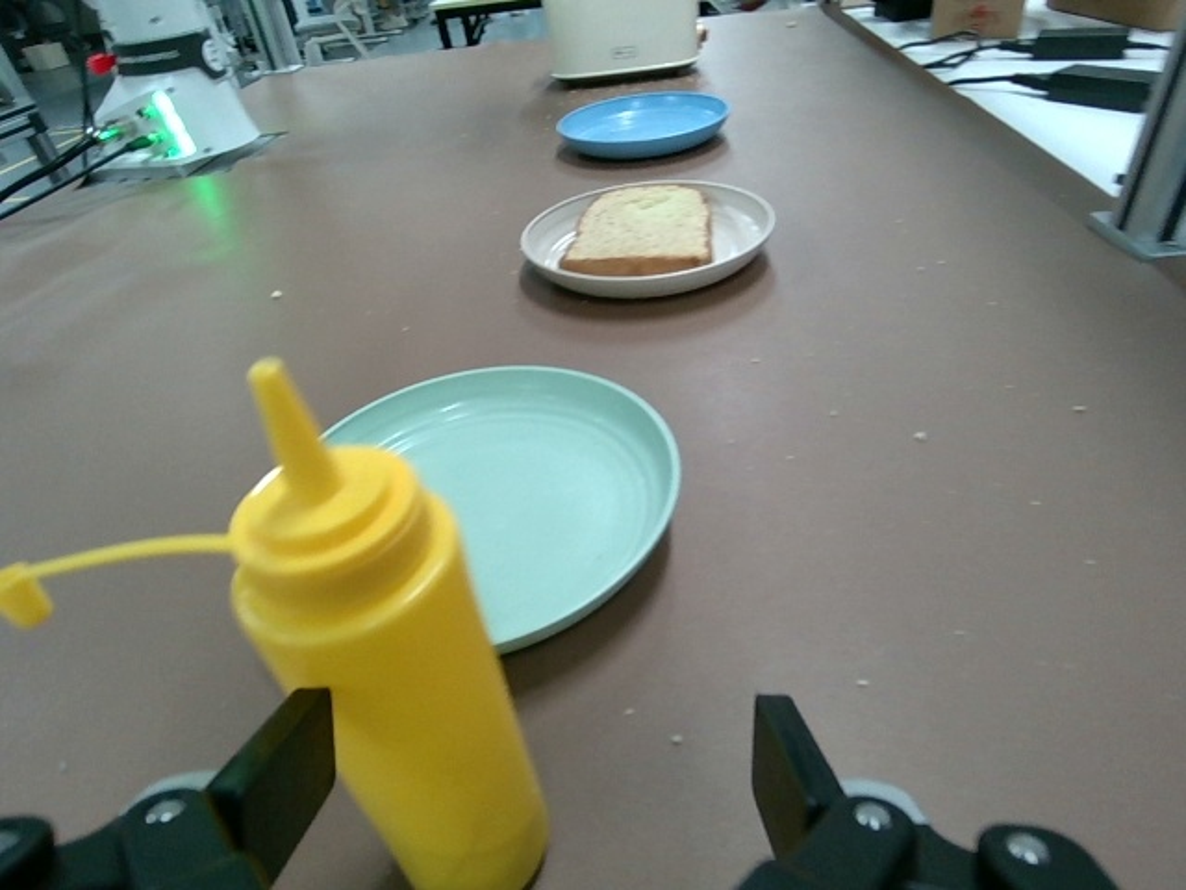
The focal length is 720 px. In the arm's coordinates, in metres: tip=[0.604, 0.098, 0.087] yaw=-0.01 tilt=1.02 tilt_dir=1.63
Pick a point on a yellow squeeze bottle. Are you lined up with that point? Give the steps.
Yellow squeeze bottle: pixel (382, 649)
Spot straight below the gripper: (599, 874)
Gap right in the image ~ -0.025 m
Gap up in the image ~ -0.010 m (measured in the arm's xy plane; from this camera angle, the point appears above the landing spot)
Image right, in the arm's axes = (cos(yaw), sin(yaw)) = (cos(-0.01), sin(-0.01)) = (1.000, -0.010)
Image up, in the arm's axes = (-sin(yaw), cos(yaw)) = (0.010, 1.000)
Move = gap right * image right + gap up * image up = -0.025 * (1.000, -0.010) + (-0.010) * (0.010, 1.000) = (-0.025, -0.010) m
Goal = tip + move = (0.604, 0.098) + (-0.025, -0.010) = (0.579, 0.088) m
Distance to move = sqrt((-0.025)**2 + (-0.010)**2) = 0.027 m
Lined up (within 0.02 m)? 0.027 >= 0.02, so no
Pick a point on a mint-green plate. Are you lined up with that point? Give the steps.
Mint-green plate: pixel (521, 483)
Spot straight below the gripper: (599, 874)
Gap right in the image ~ -0.036 m
Gap up in the image ~ 0.184 m
Image right, in the arm's axes = (cos(yaw), sin(yaw)) = (cos(-0.01), sin(-0.01)) = (1.000, -0.010)
Image up, in the arm's axes = (-sin(yaw), cos(yaw)) = (0.010, 1.000)
Move = gap right * image right + gap up * image up = -0.036 * (1.000, -0.010) + 0.184 * (0.010, 1.000) = (-0.034, 0.184) m
Goal = tip + move = (0.604, 0.098) + (-0.034, 0.184) = (0.570, 0.282) m
Distance to move = sqrt((-0.034)**2 + 0.184**2) = 0.187 m
Lined up (within 0.02 m)? 0.187 >= 0.02, so no
